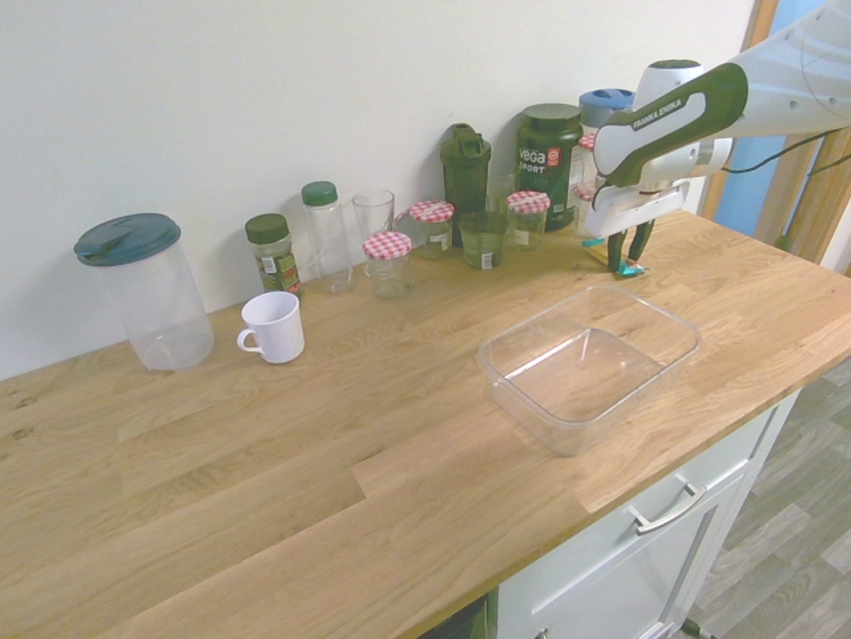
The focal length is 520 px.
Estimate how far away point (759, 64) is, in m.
0.487
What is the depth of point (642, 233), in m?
0.909
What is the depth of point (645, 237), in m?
0.913
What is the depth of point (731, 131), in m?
0.529
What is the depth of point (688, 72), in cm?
69.1
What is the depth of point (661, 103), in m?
0.587
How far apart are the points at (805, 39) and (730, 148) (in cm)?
22.7
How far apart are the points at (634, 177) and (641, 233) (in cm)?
26.2
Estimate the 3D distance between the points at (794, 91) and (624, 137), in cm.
20.3
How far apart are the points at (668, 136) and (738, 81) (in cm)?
9.4
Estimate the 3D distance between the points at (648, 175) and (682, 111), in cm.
12.4
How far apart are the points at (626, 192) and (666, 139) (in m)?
0.231
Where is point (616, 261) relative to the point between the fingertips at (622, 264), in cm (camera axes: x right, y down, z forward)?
-2.4, -0.1, -3.3
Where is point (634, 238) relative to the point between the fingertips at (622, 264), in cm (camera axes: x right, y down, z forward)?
1.4, -4.3, -1.9
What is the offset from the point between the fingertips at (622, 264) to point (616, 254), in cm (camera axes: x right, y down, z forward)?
-2.8, -1.2, -4.4
